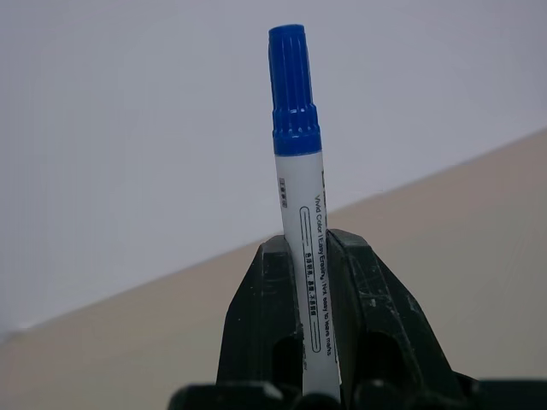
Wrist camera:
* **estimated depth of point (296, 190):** 9.1 cm.
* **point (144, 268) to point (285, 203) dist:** 54.8 cm.
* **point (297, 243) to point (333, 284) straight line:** 1.5 cm.
